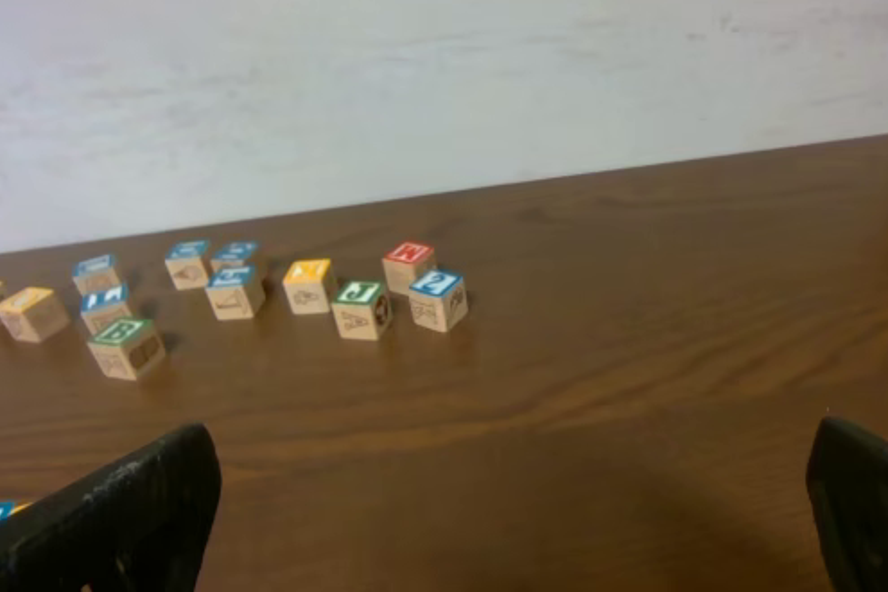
Q: Are my finger tips less than 0.8m off from the block at 128,350? Answer yes or no.
A: yes
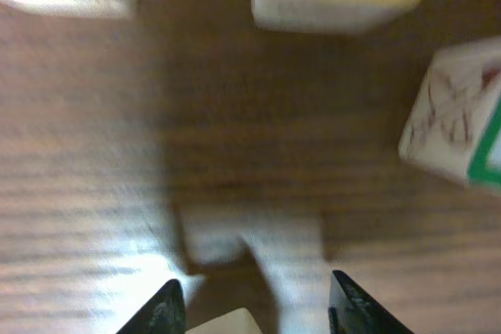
Q: Are my finger tips less than 0.04m off from the block at 491,131? Answer yes or no.
A: no
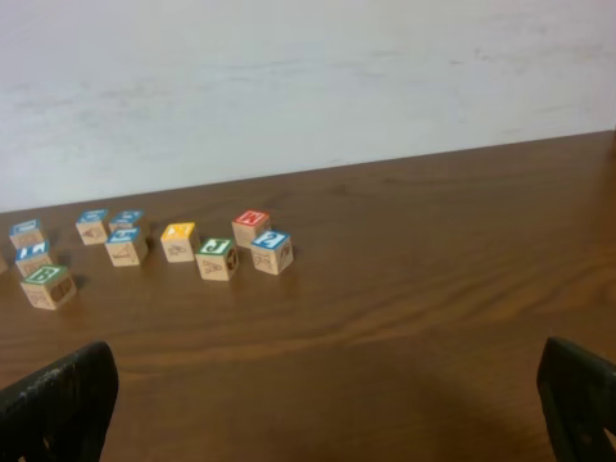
Q: Are my finger tips less than 0.19m off from the block at 49,286? Answer yes or no.
A: no
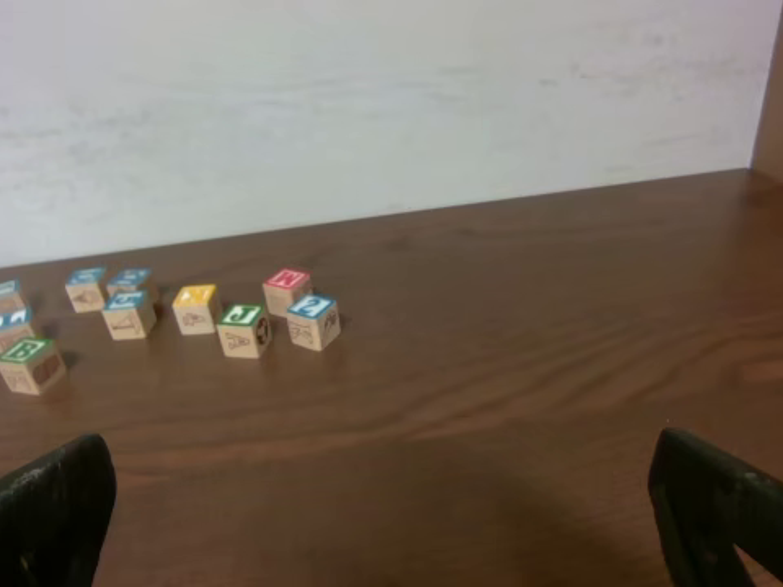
Q: Are my finger tips less than 0.8m off from the green block at 28,348? Answer yes or no.
A: yes
